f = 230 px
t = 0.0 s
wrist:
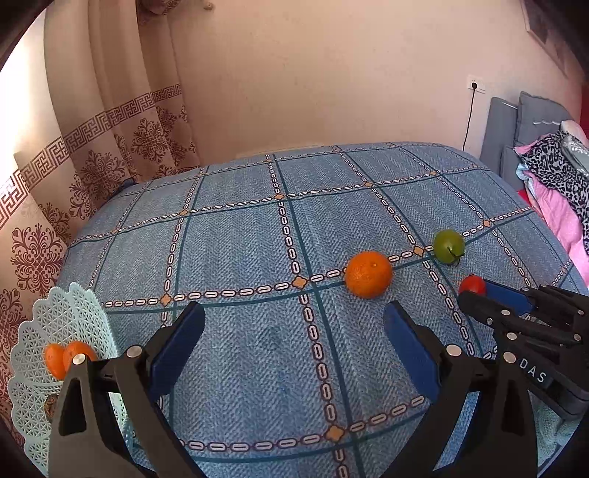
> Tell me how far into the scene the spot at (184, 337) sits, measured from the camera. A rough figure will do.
9 cm
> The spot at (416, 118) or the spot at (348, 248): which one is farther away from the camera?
the spot at (416, 118)
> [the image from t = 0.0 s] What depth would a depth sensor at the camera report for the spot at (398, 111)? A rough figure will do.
88 cm
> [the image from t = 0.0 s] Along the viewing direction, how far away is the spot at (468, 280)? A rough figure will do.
14 cm
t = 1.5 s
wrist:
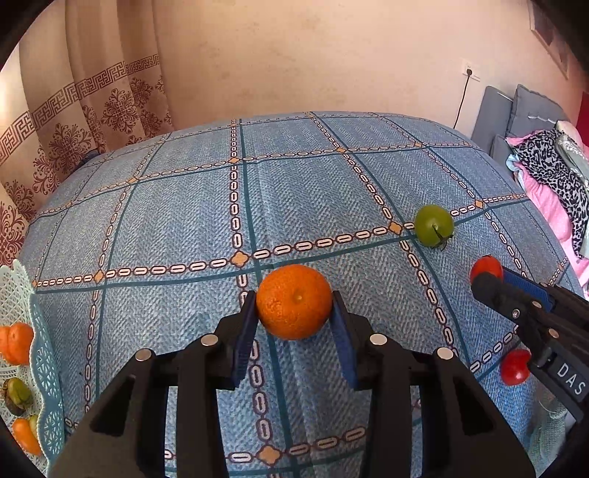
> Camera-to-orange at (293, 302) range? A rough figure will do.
10 cm
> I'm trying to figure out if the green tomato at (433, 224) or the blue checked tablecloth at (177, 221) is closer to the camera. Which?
the green tomato
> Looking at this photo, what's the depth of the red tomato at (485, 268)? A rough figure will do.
10 cm
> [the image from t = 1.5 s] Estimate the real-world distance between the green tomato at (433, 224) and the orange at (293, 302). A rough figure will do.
12 cm
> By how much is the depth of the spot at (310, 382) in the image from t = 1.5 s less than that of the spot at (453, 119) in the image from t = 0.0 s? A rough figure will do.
78 cm
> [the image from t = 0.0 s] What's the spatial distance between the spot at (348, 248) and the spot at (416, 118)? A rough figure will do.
109 cm
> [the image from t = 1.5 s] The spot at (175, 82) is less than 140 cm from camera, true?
yes
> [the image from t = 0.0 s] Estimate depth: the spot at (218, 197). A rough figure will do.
30 cm
